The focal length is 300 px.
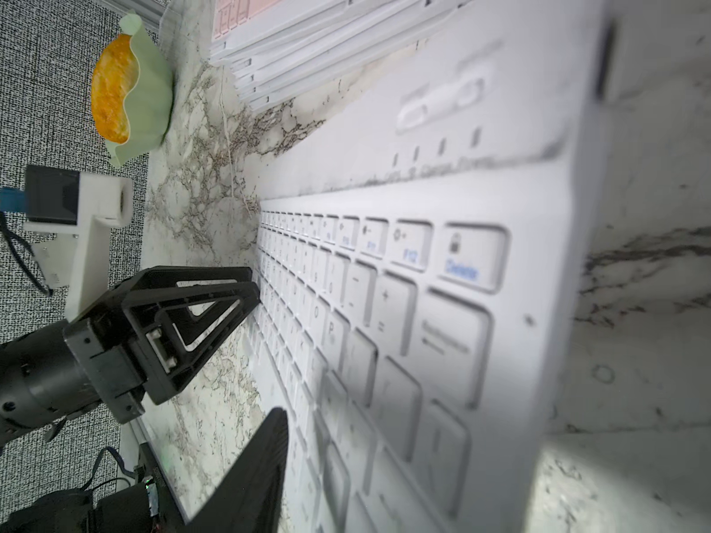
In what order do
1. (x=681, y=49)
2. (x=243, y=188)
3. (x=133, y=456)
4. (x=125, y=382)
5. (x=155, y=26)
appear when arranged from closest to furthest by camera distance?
(x=681, y=49), (x=125, y=382), (x=243, y=188), (x=133, y=456), (x=155, y=26)

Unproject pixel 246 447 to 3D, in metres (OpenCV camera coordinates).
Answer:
(-0.028, 0.043, 0.076)

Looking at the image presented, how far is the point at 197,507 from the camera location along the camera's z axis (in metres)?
0.338

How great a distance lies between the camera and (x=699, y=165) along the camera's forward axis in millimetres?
89

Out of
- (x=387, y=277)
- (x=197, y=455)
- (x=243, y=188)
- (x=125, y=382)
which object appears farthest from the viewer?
(x=197, y=455)

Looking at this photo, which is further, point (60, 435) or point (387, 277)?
point (60, 435)

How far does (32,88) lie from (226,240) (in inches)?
22.29

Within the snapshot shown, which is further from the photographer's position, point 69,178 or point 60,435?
point 60,435

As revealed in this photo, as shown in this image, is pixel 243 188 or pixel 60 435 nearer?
pixel 243 188

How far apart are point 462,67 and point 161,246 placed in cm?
56.3

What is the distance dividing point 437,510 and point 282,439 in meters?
0.054

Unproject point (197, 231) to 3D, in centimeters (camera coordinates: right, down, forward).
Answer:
(-20.4, -4.3, 37.7)

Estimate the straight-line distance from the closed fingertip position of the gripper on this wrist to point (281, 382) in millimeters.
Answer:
59

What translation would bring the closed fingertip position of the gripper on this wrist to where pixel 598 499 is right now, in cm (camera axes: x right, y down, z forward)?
(8.2, 2.3, 0.6)

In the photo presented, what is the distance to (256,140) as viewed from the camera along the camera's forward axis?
0.913 feet

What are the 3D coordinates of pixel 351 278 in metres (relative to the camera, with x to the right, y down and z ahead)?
(-0.001, 0.003, 0.084)

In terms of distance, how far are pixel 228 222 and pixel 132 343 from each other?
6.31 inches

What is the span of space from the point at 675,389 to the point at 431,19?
16.5cm

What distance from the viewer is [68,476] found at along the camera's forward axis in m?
0.602

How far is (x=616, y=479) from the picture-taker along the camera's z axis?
100 mm

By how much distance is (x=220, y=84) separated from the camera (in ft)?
1.149

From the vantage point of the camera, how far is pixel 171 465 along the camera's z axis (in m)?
0.409

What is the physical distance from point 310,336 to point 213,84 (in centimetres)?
38.3

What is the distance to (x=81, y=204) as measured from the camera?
177mm

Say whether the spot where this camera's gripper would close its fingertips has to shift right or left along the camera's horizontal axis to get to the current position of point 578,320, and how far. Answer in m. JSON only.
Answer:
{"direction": "right", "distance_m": 0.080}

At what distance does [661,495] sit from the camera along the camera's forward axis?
9.3 centimetres

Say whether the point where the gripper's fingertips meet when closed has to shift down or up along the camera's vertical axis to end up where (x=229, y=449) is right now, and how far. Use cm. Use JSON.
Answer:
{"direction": "down", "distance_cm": 11.8}
